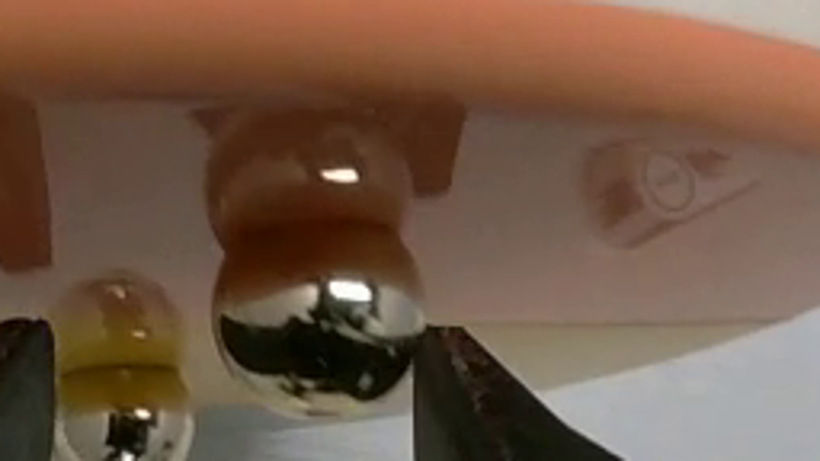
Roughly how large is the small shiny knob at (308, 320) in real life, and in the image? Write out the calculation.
Physical size ~ 2.2 cm
Endpoints: (216, 320), (424, 320)
Size in the image = 424 - 216 = 208 px
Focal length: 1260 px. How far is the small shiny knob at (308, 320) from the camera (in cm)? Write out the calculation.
Depth = focal length * physical size / size in the image = 1260 * 2.2 / 208 = 13.3 cm
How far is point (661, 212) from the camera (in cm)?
13.4
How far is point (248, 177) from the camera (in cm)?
11.8
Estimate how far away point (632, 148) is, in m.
0.115
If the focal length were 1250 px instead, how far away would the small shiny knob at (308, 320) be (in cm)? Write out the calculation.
Depth = focal length * physical size / size in the image = 1250 * 2.2 / 208 = 13.2 cm
